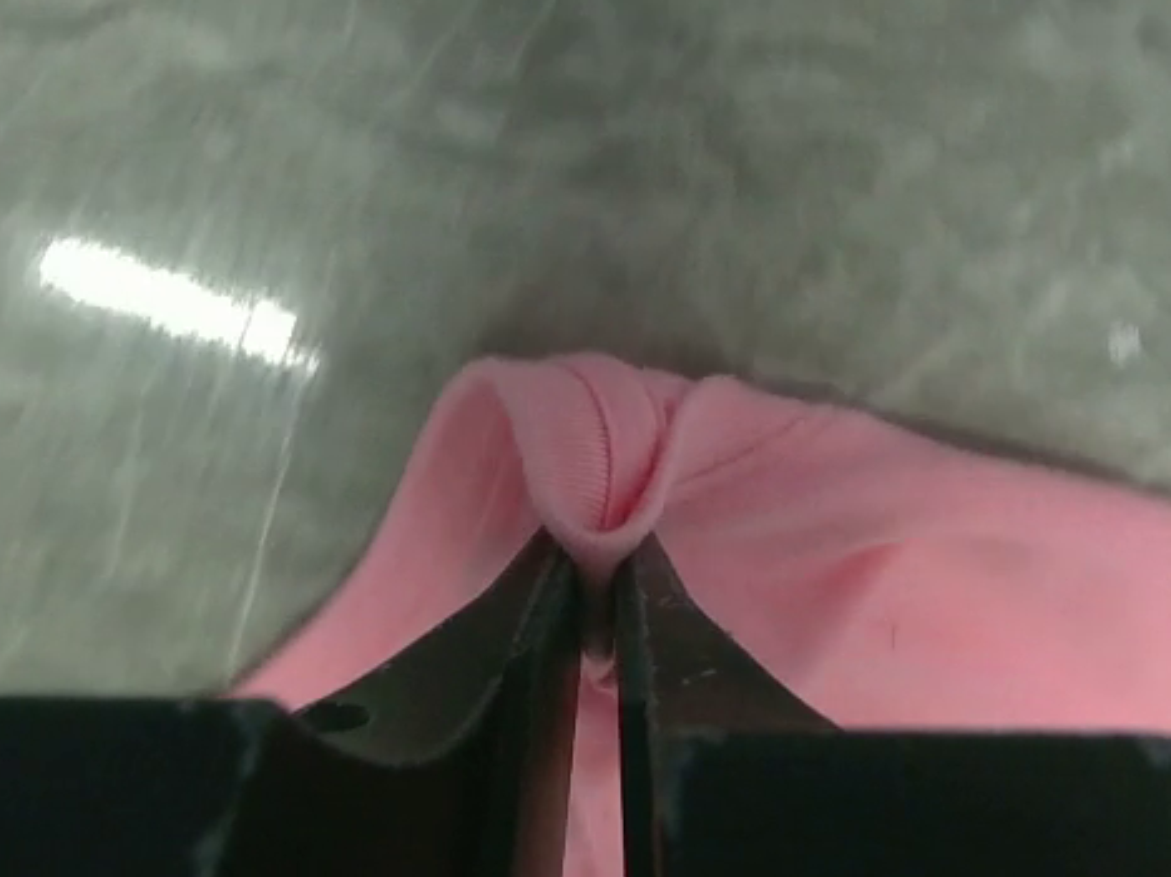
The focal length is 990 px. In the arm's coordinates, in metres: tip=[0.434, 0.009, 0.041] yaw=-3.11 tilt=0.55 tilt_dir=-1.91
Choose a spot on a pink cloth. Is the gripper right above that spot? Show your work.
Pink cloth: pixel (920, 581)
Spot straight below the gripper: (600, 540)
Gap right in the image ~ 0.065 m
Gap up in the image ~ -0.025 m
Image right, in the arm's axes = (cos(yaw), sin(yaw)) = (cos(-3.11), sin(-3.11)) = (-1.000, -0.032)
Image up, in the arm's axes = (-sin(yaw), cos(yaw)) = (0.032, -1.000)
Move = gap right * image right + gap up * image up = 0.065 * (-1.000, -0.032) + (-0.025) * (0.032, -1.000) = (-0.066, 0.023) m
Goal = tip + move = (0.434, 0.009) + (-0.066, 0.023) = (0.368, 0.032) m
Distance to move = sqrt((-0.066)**2 + 0.023**2) = 0.070 m
Lined up (within 0.02 m)? 0.070 >= 0.02, so no
